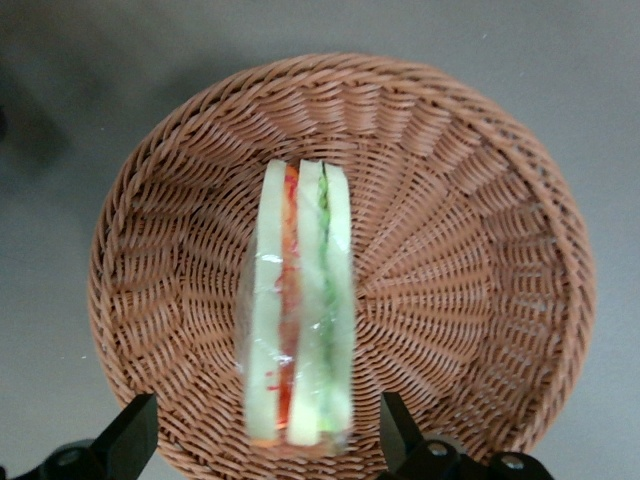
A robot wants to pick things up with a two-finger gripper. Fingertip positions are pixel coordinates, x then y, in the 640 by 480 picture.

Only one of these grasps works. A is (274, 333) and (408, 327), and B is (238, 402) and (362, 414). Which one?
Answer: B

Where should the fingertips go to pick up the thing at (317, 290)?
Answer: [[234, 344], [374, 355]]

